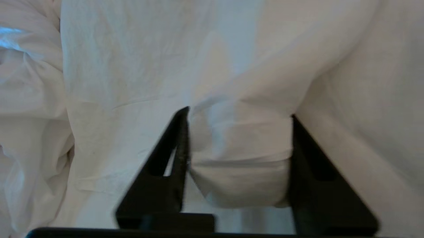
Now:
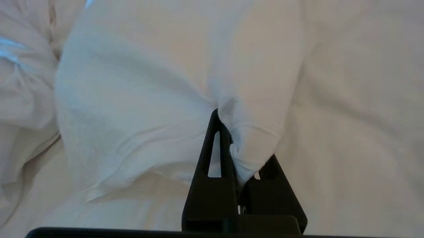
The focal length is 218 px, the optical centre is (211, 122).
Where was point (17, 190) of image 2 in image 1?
[61, 184]
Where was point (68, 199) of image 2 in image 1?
[95, 192]
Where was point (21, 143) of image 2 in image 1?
[47, 136]
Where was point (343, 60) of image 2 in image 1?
out of view
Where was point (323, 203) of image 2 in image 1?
out of view
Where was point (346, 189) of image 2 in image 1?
out of view
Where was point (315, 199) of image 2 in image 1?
out of view
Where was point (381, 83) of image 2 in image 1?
out of view
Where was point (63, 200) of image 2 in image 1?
[92, 193]
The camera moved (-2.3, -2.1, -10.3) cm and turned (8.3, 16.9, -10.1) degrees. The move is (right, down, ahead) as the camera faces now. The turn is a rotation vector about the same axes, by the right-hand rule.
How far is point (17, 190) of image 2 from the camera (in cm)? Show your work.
In image 1: (61, 184)
Lens distortion: small
Corrected for the turn = (61, 184) rotated by (-8.3, -16.9, 10.1) degrees = (-94, 202)
Parallax in x = -94 - 17 = -111 px
Pixels from centre = -94 - 211 = -305 px
Depth = (focal length * move right - pixels from centre * move ahead) / parallax = (218 * (-2.3) - (-305) * (-10.3)) / (-111) = (-501.4 - 3141.5) / (-111) = -3642.9 / (-111) = 32.8 cm
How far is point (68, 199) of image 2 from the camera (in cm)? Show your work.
In image 1: (95, 192)
Lens distortion: small
Corrected for the turn = (95, 192) rotated by (-8.3, -16.9, 10.1) degrees = (-37, 217)
Parallax in x = -37 - 68 = -105 px
Pixels from centre = -37 - 211 = -248 px
Depth = (focal length * move right - pixels from centre * move ahead) / parallax = (218 * (-2.3) - (-248) * (-10.3)) / (-105) = (-501.4 - 2554.4) / (-105) = -3055.8 / (-105) = 29.1 cm
